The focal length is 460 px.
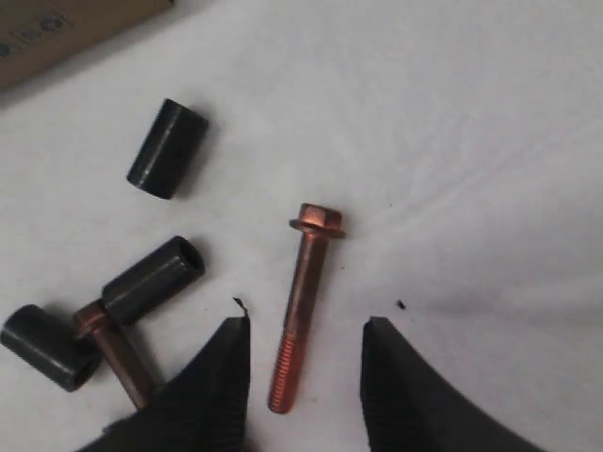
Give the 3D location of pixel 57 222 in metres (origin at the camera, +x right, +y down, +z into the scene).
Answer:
(-0.101, 0.007, 0.190)

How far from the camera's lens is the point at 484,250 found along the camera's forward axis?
165mm

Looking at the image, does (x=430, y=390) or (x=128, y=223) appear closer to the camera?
(x=430, y=390)

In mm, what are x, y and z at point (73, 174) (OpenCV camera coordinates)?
(-95, -13, 190)

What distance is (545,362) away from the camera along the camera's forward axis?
0.160 metres

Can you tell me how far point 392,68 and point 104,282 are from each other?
140mm

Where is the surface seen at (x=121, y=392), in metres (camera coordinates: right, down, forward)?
(-0.072, 0.072, 0.181)

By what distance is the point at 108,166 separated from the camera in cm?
18.8

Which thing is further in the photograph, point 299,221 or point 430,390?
point 299,221

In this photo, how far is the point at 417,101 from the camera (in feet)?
0.567

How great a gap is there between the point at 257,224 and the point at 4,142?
0.114 m

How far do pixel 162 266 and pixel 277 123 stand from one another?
0.224ft

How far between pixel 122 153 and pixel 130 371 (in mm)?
84

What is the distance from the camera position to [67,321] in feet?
0.610

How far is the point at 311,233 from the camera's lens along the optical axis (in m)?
0.161

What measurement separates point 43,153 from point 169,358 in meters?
0.098

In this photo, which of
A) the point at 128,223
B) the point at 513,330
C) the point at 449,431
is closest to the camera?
the point at 449,431

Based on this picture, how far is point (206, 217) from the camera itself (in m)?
0.181

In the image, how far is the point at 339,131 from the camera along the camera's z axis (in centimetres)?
17.6

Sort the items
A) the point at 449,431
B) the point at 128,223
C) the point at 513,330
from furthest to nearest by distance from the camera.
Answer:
the point at 128,223, the point at 513,330, the point at 449,431

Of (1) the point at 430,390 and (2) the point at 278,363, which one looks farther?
(2) the point at 278,363

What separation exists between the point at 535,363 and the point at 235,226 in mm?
117

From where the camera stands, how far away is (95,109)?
191 mm
